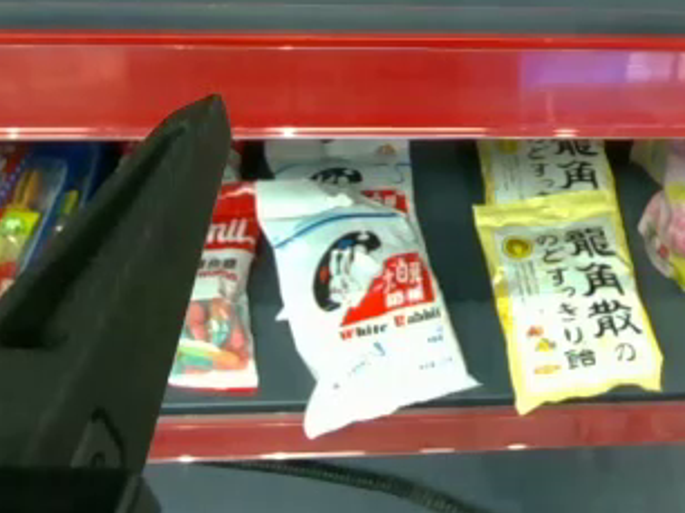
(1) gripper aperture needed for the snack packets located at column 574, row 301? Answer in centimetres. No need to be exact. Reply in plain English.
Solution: The snack packets located at column 574, row 301 has a width of 12 cm.
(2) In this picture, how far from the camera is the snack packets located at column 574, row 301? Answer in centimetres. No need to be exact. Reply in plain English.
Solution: From the lens, the snack packets located at column 574, row 301 is about 62 cm away.
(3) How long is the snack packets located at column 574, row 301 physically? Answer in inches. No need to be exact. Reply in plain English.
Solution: Taking its longest dimension, the snack packets located at column 574, row 301 measures about 7 in.
